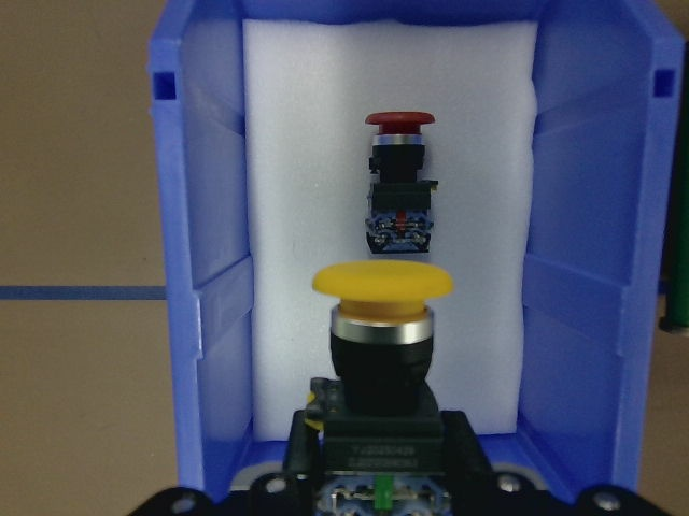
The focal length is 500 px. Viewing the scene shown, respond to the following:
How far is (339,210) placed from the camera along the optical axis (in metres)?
0.30

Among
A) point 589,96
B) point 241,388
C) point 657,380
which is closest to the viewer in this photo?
point 589,96

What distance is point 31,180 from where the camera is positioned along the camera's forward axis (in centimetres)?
32.8

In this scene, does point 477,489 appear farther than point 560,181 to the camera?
No

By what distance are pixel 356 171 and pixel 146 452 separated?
248mm

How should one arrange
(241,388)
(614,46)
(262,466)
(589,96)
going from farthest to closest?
(241,388), (589,96), (614,46), (262,466)

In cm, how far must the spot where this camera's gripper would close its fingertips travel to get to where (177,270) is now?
10.7

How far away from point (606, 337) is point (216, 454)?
19.0 cm

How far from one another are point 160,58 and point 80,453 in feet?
0.97

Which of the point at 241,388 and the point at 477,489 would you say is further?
the point at 241,388

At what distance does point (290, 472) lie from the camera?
0.388ft

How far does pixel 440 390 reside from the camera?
1.056ft

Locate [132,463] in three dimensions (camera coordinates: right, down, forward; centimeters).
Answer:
(-15.4, 14.6, 35.7)

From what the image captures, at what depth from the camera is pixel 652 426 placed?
1.179ft

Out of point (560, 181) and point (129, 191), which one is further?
point (129, 191)

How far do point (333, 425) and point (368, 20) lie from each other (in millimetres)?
242

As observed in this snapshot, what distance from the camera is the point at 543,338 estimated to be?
288 millimetres

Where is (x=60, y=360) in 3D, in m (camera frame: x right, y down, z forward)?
(-0.199, 0.070, 0.346)

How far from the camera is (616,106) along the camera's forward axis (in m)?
0.21

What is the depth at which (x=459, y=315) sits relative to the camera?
12.39 inches

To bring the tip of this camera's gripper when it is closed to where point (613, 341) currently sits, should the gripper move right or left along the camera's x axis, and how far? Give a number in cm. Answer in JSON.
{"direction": "right", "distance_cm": 10.1}

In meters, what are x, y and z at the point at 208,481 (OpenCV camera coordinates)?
(-0.064, 0.102, 0.231)

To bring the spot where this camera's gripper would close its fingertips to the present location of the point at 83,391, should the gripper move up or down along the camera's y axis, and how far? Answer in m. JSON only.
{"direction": "down", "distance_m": 0.035}

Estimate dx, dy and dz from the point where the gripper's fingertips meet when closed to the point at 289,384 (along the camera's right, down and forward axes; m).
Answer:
(-0.050, 0.022, 0.159)

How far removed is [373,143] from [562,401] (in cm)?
17.8

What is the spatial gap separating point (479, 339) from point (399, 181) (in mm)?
116

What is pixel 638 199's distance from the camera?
0.649ft
